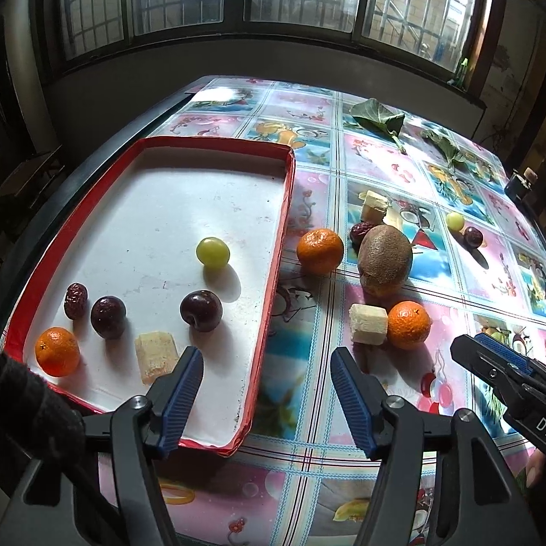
Q: Tell me the width of the green grape near x=212, y=251 in the real world. Answer in inches.
A: 1.0 inches
Q: How distant is the kiwi near x=385, y=255 from the green grape near x=212, y=251 (inches)?
A: 5.0 inches
Q: Can you tell how far the green grape near x=212, y=251 is from the camera (inches)?
A: 7.2 inches
